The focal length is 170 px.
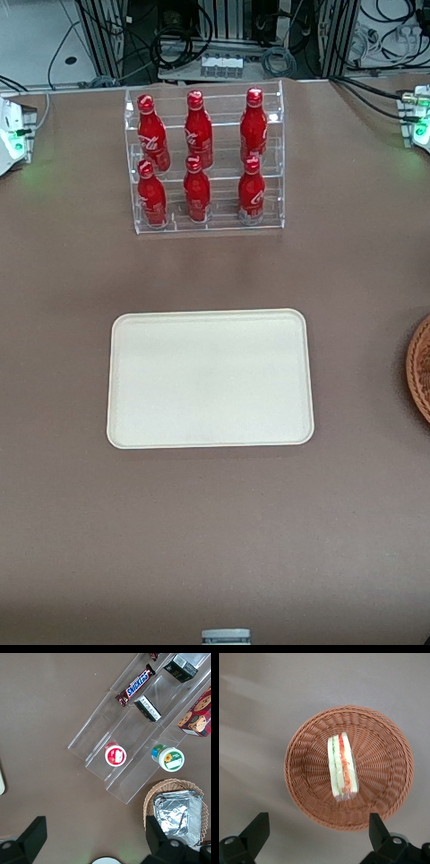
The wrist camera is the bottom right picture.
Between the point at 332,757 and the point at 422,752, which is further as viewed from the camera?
the point at 422,752

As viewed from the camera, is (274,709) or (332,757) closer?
(332,757)

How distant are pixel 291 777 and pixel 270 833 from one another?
0.207m

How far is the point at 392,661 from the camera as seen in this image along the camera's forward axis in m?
0.389

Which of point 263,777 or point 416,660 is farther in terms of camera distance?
point 263,777

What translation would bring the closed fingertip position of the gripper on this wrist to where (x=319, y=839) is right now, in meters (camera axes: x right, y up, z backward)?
(-0.010, -0.175, -0.318)

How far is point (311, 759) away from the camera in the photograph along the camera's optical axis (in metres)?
0.438

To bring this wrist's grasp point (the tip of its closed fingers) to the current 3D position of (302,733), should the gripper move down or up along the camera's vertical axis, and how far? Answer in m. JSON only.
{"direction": "up", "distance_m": 0.111}

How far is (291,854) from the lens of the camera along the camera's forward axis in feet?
1.637

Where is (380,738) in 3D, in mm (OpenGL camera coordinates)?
(137, 49, -410)

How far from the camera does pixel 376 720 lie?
35.9 centimetres

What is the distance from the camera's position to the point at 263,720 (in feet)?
1.465

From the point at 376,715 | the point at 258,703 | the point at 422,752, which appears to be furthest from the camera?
the point at 258,703

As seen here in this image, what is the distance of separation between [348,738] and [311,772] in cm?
12.7

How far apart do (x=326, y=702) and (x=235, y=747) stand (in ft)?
0.885

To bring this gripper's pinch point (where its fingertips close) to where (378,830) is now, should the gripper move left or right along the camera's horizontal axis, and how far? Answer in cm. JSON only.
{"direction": "right", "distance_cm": 4.1}

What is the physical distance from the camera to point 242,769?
0.475 m

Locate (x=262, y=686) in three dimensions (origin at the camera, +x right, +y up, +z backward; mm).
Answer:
(-155, 180, -434)

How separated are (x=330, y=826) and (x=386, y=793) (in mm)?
158

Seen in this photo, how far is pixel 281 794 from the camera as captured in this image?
47.4cm

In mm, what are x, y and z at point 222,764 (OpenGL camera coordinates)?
(-278, -18, -479)

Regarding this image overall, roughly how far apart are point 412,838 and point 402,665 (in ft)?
1.454

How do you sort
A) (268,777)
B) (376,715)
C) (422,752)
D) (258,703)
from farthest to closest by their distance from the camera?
(268,777)
(258,703)
(422,752)
(376,715)

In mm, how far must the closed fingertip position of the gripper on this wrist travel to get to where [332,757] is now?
210

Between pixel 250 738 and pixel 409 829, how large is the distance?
49.0 cm

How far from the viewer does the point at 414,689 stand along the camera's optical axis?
0.392m

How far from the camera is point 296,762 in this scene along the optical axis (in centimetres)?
41.8
